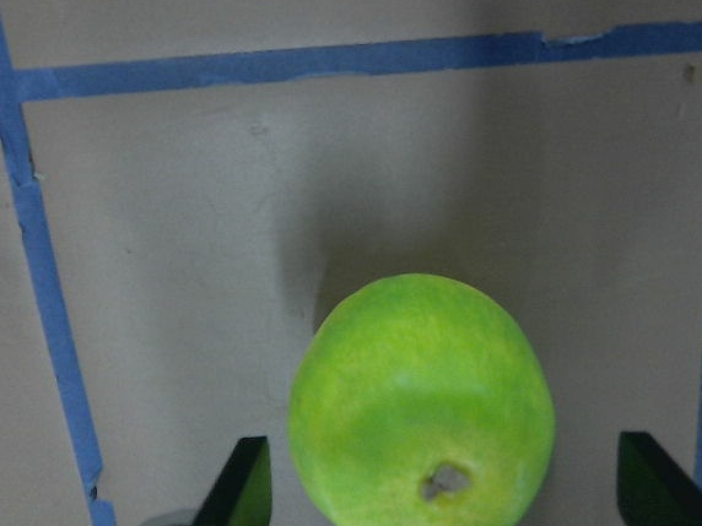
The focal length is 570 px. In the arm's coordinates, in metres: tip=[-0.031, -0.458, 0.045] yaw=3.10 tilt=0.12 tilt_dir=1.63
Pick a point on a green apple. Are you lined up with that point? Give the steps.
Green apple: at (421, 408)
Spot straight below the gripper: (440, 446)
Offset right in the picture: about -0.006 m
Offset up in the picture: about 0.019 m
Picture right, in the arm's axes = (cos(yaw), sin(yaw)) = (cos(3.10), sin(3.10)) = (-0.999, 0.042)
Picture up, in the arm's axes = (-sin(yaw), cos(yaw)) = (-0.042, -0.999)
Move = offset right * picture right + offset up * picture up = -0.006 * (-0.999, 0.042) + 0.019 * (-0.042, -0.999) = (0.005, -0.019) m
Goal = tip + move = (-0.031, -0.458) + (0.005, -0.019) = (-0.026, -0.477) m
Length of the move = sqrt(0.005^2 + (-0.019)^2) = 0.01965 m
Lined up (within 0.02 m)? 0.01965 < 0.02, so yes
